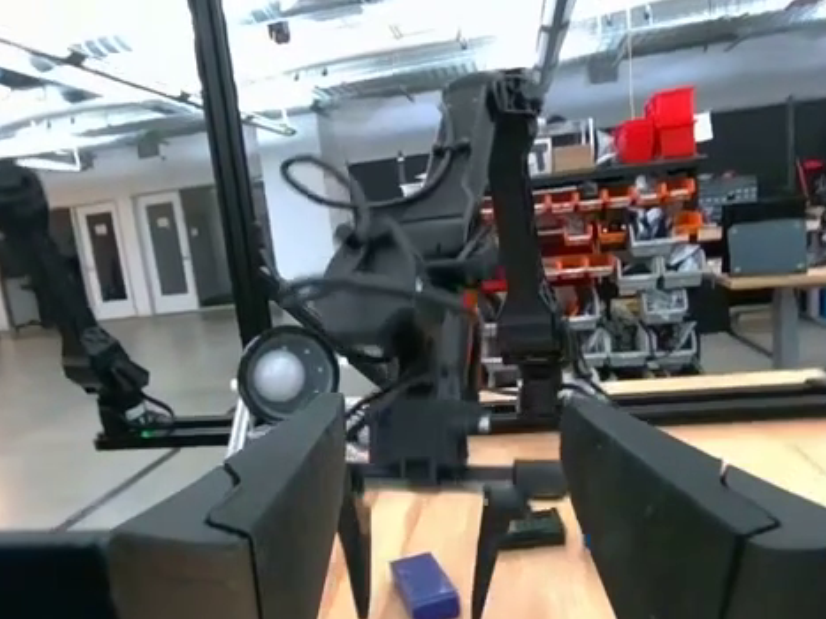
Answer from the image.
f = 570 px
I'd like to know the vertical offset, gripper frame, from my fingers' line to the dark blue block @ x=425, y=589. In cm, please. That's 27.0 cm down, gripper frame.
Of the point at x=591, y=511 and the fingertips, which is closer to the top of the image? The fingertips are closer to the top edge than the point at x=591, y=511.
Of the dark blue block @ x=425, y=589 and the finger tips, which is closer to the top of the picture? The finger tips are closer to the top edge than the dark blue block @ x=425, y=589.
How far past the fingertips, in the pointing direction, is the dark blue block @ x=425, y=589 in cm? 21.6 cm in the pointing direction.
